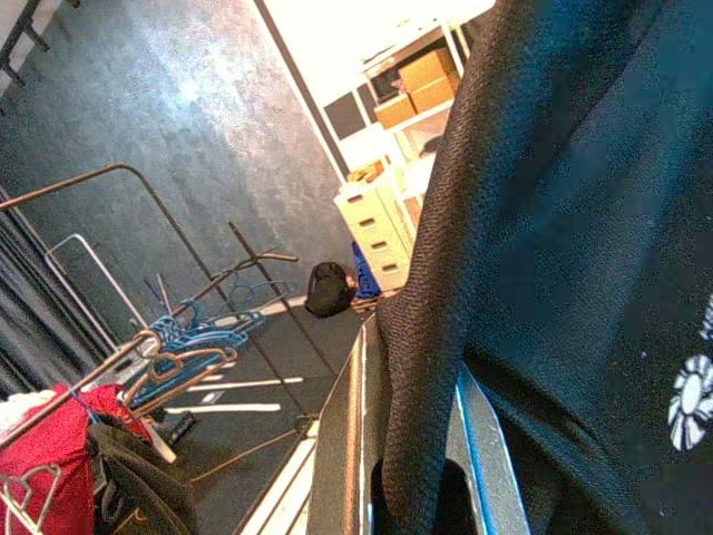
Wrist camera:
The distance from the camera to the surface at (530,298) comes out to 4 inches.
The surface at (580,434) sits 4 inches from the camera.
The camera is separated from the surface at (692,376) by 5 inches.
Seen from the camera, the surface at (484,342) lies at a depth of 4 inches.
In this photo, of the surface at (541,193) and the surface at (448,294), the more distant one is the surface at (541,193).
